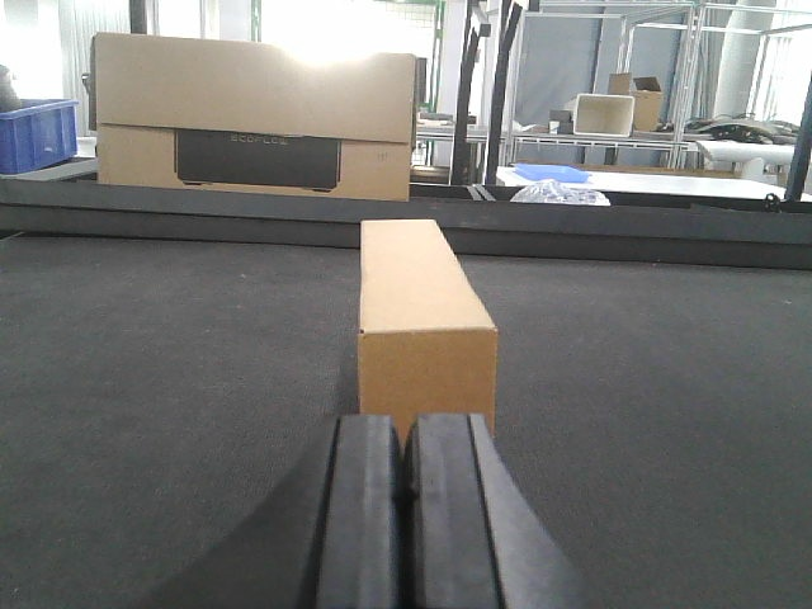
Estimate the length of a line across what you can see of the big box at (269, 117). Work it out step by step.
Real size ≈ 53.3 cm
Opposite edges: (97, 108), (413, 126)
Size in the image = √((413 - 97)² + (126 - 108)²) = 317 px
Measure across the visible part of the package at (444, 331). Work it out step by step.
Real size ≈ 6.5 cm
Opposite edges: (359, 331), (496, 331)
Size in the image = 496 - 359 = 137 px
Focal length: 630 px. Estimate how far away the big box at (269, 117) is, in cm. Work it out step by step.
Distance from the camera = focal length · real size / size in the image = 630 · 53.3 / 317 = 105.9 cm
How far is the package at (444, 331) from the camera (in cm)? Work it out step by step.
Distance from the camera = focal length · real size / size in the image = 630 · 6.5 / 137 = 29.9 cm
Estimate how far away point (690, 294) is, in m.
0.81
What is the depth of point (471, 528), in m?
0.09
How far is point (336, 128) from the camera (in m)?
1.06
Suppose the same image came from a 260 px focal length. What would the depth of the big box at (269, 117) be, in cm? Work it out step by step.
Distance from the camera = focal length · real size / size in the image = 260 · 53.3 / 317 = 43.7 cm
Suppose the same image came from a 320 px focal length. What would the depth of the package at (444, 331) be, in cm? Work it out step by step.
Distance from the camera = focal length · real size / size in the image = 320 · 6.5 / 137 = 15.2 cm
